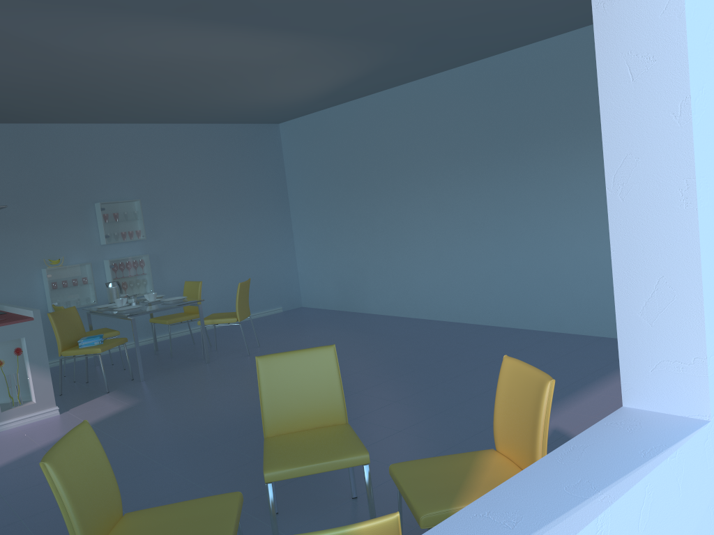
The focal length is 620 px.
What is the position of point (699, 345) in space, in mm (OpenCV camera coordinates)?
(757, 172, 1366)

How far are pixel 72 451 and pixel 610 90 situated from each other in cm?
176

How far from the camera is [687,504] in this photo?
128cm

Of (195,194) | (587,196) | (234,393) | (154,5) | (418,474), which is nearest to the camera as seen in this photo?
(418,474)

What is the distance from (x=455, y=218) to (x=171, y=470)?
3742 millimetres

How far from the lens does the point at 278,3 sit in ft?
11.8

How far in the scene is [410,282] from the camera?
6.73m

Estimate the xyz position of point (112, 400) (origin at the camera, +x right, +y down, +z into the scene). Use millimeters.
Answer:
(-1906, 1041, 4822)

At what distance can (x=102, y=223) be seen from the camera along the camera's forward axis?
6604mm

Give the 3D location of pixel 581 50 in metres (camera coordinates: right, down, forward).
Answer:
(1.82, -1.76, 5.02)

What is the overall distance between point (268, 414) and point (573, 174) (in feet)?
11.8

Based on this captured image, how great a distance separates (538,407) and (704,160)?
0.86 m

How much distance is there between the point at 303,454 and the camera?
7.62 ft

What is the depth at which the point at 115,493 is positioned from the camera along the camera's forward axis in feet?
6.47

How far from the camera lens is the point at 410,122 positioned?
6.47 meters

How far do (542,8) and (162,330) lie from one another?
5.24m

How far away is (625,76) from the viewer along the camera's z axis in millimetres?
1398

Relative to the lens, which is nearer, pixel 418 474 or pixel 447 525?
pixel 447 525

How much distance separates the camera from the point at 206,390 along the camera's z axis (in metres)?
4.80

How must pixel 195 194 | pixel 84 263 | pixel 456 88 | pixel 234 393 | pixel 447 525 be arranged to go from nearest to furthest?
pixel 447 525
pixel 234 393
pixel 456 88
pixel 84 263
pixel 195 194

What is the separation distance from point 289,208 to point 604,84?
7.12 meters

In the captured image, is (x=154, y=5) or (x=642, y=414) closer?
(x=642, y=414)

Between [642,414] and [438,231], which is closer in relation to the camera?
[642,414]
